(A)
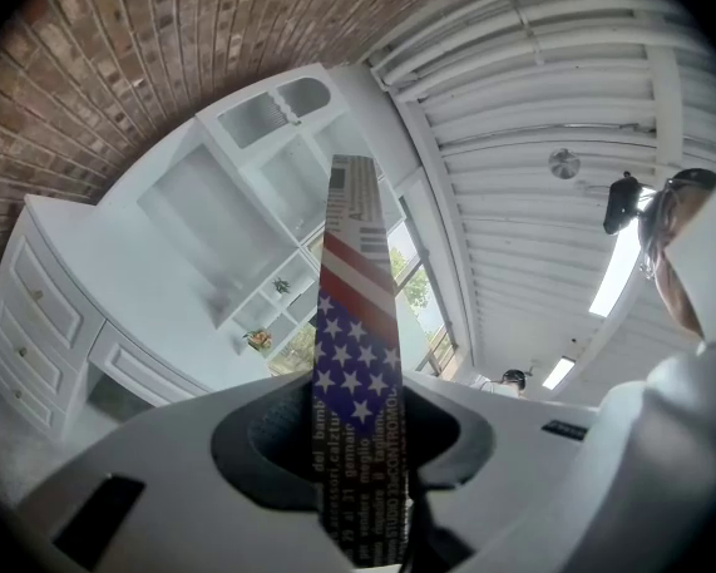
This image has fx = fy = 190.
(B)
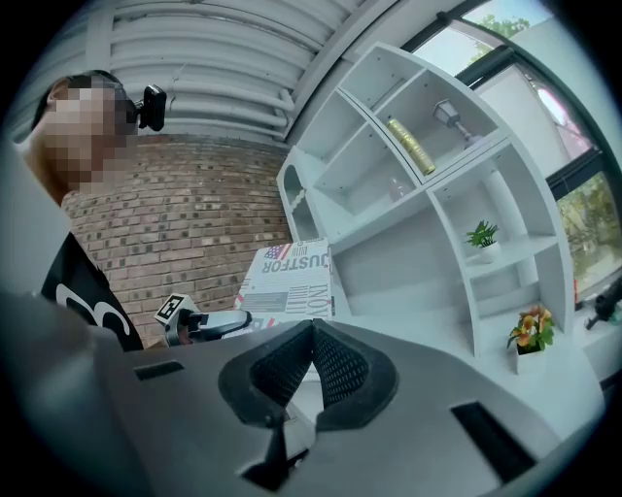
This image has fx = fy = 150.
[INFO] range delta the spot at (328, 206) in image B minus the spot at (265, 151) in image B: -0.5 m
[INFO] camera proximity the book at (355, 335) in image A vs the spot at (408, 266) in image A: the book at (355, 335) in image A
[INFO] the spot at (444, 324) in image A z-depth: 3.4 m
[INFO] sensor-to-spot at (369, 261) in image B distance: 0.8 m
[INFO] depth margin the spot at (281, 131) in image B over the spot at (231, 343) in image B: 1.1 m
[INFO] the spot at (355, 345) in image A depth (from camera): 0.1 m
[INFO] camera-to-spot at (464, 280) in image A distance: 2.4 m
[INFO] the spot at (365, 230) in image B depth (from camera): 0.6 m
